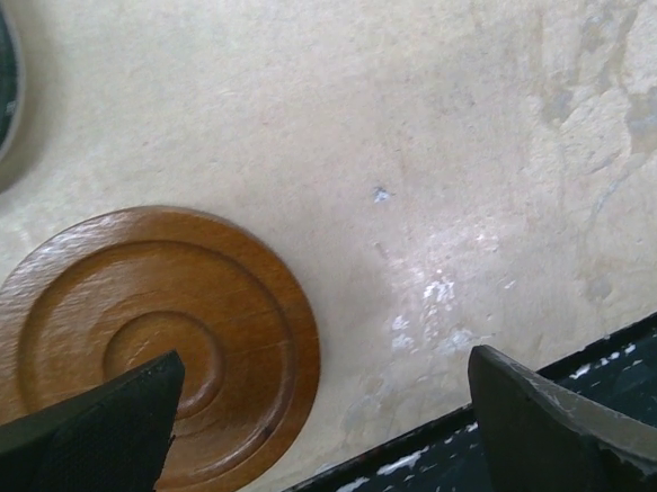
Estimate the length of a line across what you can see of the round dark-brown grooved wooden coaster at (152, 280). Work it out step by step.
Real size ≈ 10.9 cm
Opposite edges: (15, 269), (302, 426)
Size in the image = sqrt((302 - 15)^2 + (426 - 269)^2) = 327 px
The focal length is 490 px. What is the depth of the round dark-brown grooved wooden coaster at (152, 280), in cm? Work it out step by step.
Distance = focal length * real size / size in the image = 490 * 10.9 / 327 = 16.3 cm
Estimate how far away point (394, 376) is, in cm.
19.7
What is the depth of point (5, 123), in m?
0.134
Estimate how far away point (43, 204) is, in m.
0.156
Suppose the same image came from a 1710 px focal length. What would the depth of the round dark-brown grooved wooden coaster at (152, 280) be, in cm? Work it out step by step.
Distance = focal length * real size / size in the image = 1710 * 10.9 / 327 = 57.0 cm
